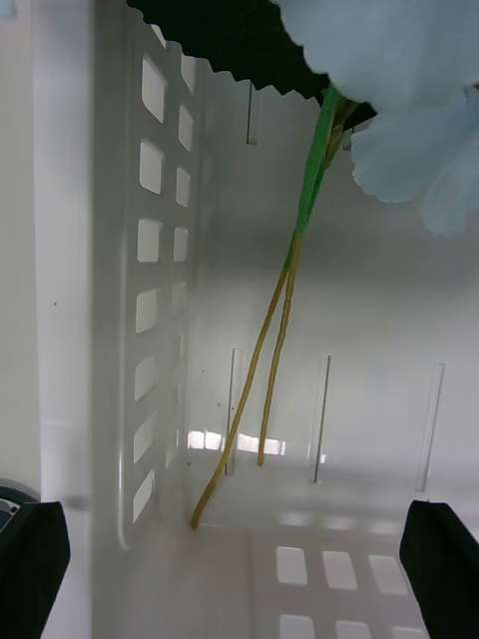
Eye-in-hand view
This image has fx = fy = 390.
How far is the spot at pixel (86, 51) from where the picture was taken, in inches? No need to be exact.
4 inches.
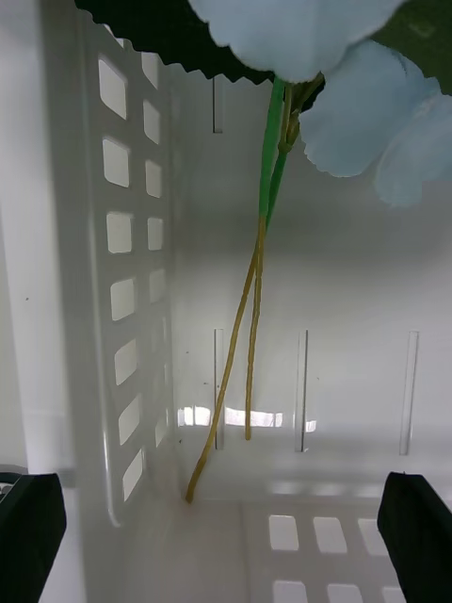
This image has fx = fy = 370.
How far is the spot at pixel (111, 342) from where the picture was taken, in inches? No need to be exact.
6 inches.
